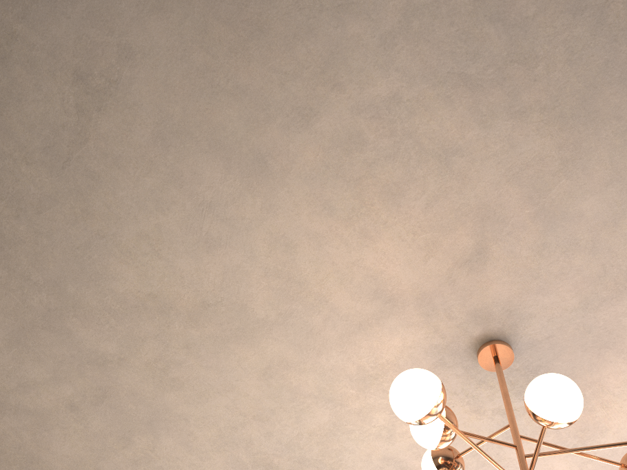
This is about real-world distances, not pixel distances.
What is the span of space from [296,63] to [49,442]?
2.69 metres

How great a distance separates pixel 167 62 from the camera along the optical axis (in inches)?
98.4

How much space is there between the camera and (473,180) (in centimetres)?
259

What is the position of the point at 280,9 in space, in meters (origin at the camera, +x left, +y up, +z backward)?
(0.13, 0.84, -2.37)

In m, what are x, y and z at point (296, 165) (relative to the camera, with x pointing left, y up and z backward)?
(0.07, 0.29, -2.63)

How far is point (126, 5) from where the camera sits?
242 cm

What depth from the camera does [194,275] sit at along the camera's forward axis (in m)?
2.93

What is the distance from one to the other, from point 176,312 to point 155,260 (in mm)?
304

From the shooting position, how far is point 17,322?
317 cm

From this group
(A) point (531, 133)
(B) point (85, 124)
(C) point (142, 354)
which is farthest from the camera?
(C) point (142, 354)

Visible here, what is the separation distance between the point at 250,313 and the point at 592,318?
162cm

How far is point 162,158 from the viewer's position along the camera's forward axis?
8.80 feet

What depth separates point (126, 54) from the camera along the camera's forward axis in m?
2.50

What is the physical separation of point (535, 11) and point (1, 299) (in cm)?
279

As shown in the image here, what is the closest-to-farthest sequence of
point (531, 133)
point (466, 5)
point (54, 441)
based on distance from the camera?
point (466, 5) < point (531, 133) < point (54, 441)

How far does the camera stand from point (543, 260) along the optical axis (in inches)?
107

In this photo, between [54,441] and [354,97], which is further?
[54,441]

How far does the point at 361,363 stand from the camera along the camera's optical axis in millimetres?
3066

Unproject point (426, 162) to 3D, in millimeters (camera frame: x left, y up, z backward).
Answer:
(-472, 297, -2575)

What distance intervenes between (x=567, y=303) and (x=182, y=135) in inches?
74.1

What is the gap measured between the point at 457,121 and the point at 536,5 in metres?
0.48

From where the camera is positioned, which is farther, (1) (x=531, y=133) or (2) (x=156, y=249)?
(2) (x=156, y=249)

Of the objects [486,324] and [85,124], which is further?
[486,324]
